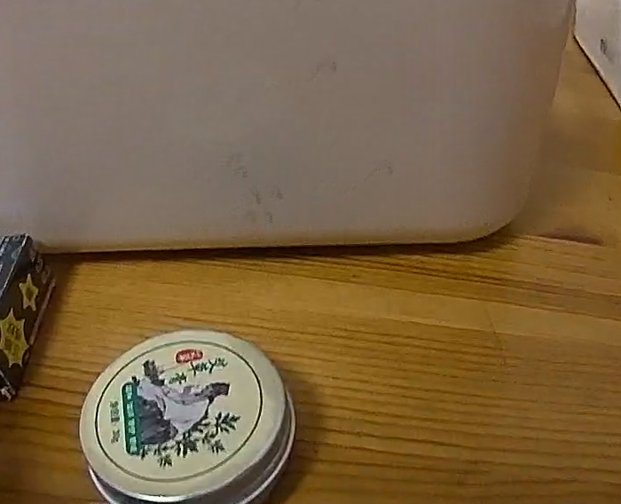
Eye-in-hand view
If I drew a straight line from the surface at (x=62, y=57) to the surface at (x=325, y=448), how long would it be? Tell me briefly. Answer: ~125 millimetres
Next, the distance between the surface at (x=355, y=244) and the surface at (x=199, y=493). Tell me briefly. Answer: roughly 112 millimetres
The surface at (x=180, y=66) and the surface at (x=82, y=226): which one is nearer to the camera? Tell me briefly. Answer: It's the surface at (x=180, y=66).
please estimate depth for the surface at (x=325, y=448)
Tell me briefly. Answer: Depth: 167 millimetres.
Tell me how far into the scene the surface at (x=199, y=493) sits, measured from the camera. Tell me briefly. Answer: Maybe 137 millimetres.
